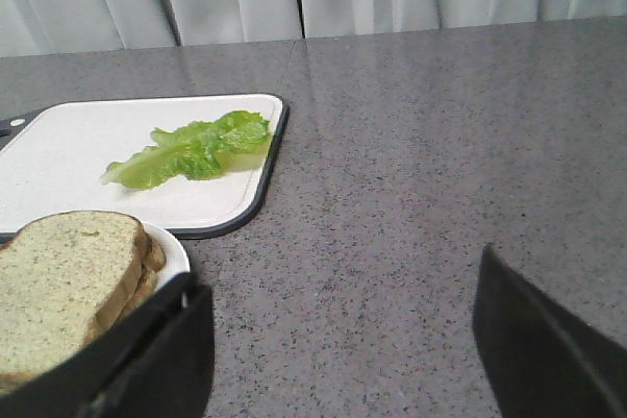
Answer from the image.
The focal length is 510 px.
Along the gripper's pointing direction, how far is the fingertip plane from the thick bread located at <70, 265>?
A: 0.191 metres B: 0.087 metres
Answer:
A
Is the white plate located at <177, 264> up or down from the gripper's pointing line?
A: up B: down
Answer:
B
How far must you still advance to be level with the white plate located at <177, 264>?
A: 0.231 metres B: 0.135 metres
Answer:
A
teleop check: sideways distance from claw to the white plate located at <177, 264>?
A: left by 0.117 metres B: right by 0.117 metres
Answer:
A
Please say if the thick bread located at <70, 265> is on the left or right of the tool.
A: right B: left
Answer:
B
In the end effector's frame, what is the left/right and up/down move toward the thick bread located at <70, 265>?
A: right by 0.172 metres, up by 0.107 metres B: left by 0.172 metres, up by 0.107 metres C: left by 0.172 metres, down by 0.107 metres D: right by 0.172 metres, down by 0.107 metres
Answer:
C
